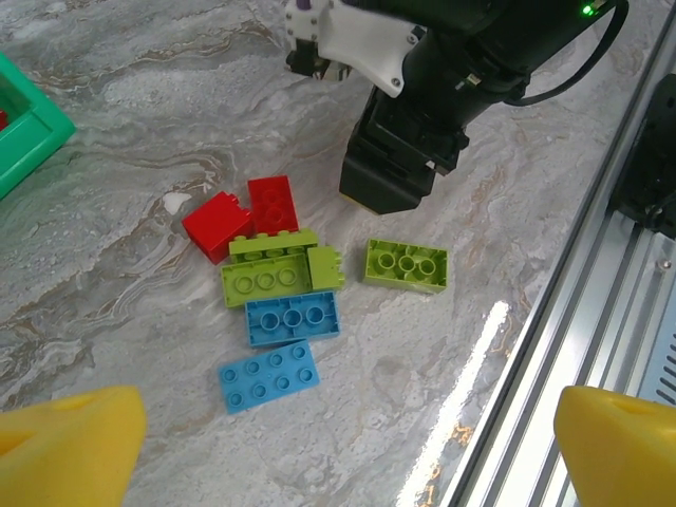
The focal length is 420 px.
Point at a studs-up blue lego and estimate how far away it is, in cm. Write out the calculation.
Position in the image: (266, 377)
Endpoints: (222, 392), (314, 362)
Apparent span = sqrt((314 - 222)^2 + (392 - 362)^2) = 97 px
True span: about 6.4 cm
Distance from the camera = focal length * true span / apparent span = 420 * 6.4 / 97 = 27.7 cm
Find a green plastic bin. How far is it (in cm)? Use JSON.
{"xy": [38, 129], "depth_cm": 29.7}
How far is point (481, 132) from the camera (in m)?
0.40
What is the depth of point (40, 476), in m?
0.06
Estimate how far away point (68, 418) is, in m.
0.07
